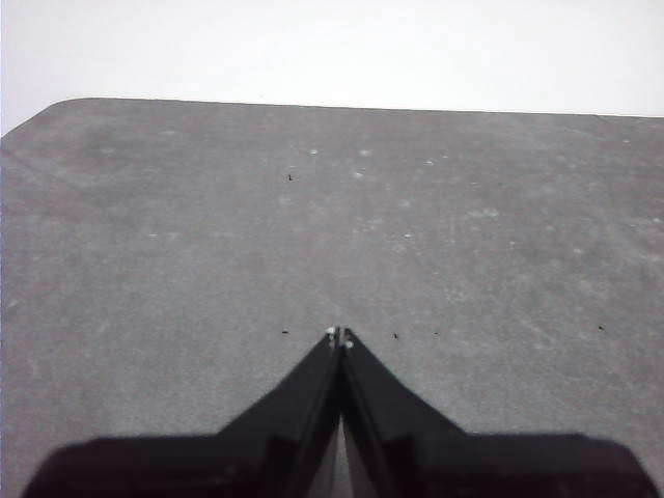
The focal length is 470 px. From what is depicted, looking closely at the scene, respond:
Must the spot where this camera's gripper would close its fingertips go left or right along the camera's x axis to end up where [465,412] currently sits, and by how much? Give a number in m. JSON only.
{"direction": "right", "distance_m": 0.070}

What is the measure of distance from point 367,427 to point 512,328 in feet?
0.882

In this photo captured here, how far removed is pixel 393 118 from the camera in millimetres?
715

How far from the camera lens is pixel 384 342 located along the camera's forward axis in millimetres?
306

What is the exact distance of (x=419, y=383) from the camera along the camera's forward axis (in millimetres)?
279

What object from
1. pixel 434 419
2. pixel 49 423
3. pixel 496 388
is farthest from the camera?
pixel 496 388

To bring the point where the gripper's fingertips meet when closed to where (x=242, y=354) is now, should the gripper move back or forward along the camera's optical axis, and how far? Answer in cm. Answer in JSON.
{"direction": "forward", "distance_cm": 15.7}

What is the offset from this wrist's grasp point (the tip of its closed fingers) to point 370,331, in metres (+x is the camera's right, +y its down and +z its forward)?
(0.021, 0.028, 0.182)

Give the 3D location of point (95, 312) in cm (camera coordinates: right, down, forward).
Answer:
(-16.2, 4.2, 31.4)

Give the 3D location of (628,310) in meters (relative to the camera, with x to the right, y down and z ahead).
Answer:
(0.213, 0.045, 0.350)

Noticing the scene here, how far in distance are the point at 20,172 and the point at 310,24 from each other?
0.423 m

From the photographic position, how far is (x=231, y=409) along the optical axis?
0.256 m

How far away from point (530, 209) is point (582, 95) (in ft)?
1.348

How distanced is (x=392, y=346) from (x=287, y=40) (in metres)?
0.541

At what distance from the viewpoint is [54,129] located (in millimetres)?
592

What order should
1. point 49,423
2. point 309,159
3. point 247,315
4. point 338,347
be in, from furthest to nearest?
point 309,159 → point 247,315 → point 49,423 → point 338,347

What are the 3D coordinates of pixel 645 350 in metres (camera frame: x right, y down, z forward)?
(0.204, 0.067, 0.315)

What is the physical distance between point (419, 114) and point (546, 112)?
8.76 inches

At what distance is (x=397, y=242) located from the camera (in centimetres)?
41.5

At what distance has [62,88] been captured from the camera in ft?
2.272

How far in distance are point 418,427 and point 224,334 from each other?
0.789ft

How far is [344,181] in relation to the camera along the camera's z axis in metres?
0.517

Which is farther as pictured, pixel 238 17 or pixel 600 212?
pixel 238 17

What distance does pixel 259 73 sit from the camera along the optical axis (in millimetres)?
706

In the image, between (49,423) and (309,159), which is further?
(309,159)

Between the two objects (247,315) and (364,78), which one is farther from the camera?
(364,78)

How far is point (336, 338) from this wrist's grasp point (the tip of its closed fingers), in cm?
0.8
